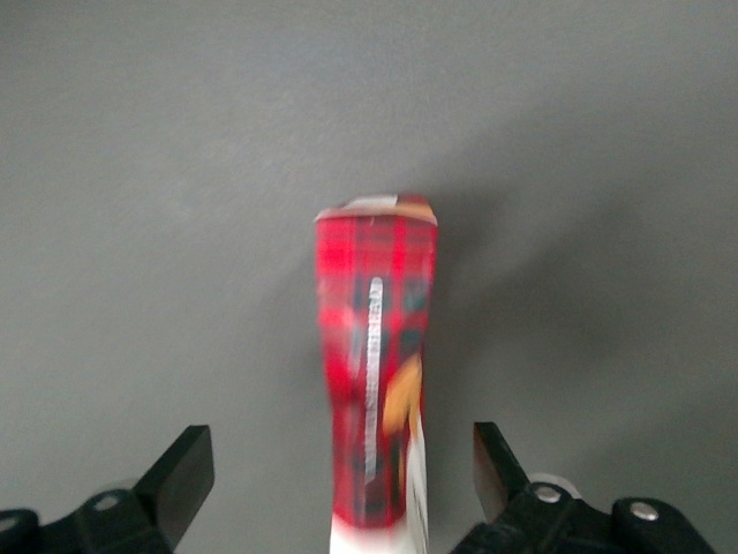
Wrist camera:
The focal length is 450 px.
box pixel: (377,394)
